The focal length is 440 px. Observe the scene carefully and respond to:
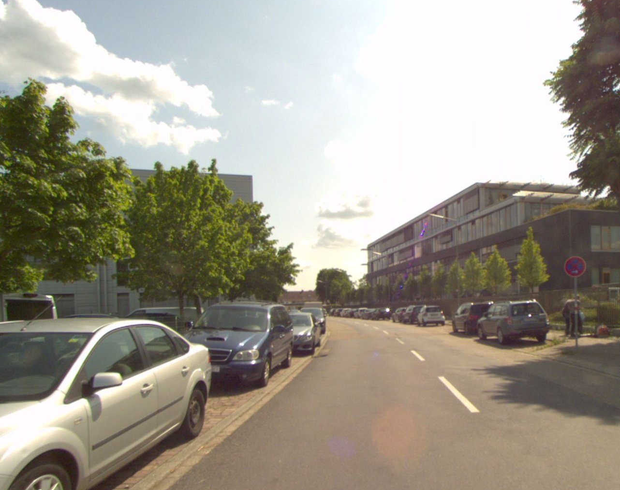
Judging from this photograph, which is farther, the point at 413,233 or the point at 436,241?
the point at 413,233

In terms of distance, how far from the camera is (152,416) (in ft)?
14.8

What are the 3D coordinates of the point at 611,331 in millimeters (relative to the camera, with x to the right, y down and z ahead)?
(11657, 3212, 14965)

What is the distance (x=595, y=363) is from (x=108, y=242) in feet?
41.3

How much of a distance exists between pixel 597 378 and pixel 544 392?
2.37 meters

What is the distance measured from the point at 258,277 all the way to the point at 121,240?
792 inches

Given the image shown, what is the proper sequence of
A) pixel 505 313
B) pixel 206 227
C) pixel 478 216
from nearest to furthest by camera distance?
pixel 505 313 < pixel 206 227 < pixel 478 216

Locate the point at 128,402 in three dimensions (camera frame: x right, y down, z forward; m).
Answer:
(-1.57, 1.42, 4.14)

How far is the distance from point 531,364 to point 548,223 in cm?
3228

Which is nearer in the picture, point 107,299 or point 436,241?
point 107,299

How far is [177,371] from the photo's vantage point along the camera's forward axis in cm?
537

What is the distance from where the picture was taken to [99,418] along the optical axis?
3.72 metres

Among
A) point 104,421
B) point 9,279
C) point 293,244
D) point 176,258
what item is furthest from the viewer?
point 293,244

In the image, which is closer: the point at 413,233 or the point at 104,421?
the point at 104,421

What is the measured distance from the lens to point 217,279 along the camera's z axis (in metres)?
20.9

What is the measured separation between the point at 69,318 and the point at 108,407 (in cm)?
2114

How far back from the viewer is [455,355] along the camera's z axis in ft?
44.5

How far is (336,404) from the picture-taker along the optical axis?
7419 millimetres

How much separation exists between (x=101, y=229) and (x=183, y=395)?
707 cm

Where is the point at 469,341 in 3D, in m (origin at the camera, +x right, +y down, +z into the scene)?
(7.46, 4.40, 19.18)

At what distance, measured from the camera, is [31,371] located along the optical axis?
4.73 metres

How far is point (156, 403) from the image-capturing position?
4.61 metres

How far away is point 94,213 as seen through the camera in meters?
11.7
